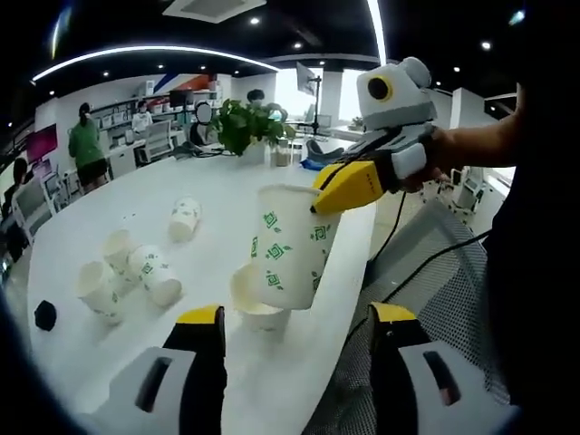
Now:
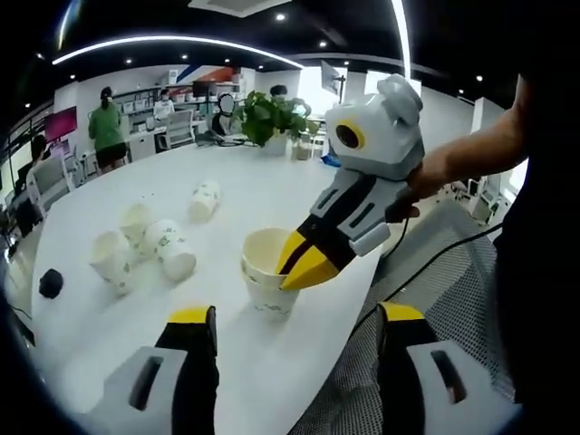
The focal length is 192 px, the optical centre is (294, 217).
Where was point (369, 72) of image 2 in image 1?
[345, 70]
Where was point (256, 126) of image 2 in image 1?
[233, 135]
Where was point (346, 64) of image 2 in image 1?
[322, 64]
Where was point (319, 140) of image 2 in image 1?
[297, 145]
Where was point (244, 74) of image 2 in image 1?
[220, 81]
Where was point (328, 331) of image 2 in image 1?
[321, 345]
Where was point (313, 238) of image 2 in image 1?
moved
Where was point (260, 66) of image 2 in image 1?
[236, 71]
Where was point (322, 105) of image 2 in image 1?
[298, 107]
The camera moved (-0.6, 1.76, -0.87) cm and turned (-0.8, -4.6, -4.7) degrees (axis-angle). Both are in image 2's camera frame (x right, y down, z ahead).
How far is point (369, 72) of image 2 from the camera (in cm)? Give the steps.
In image 1: (345, 70)
Lens distortion: too large to triangulate
Depth by eye ≈ 408.3 cm
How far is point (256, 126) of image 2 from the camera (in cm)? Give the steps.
In image 1: (233, 135)
Lens distortion: too large to triangulate
Depth by eye ≈ 74.5 cm
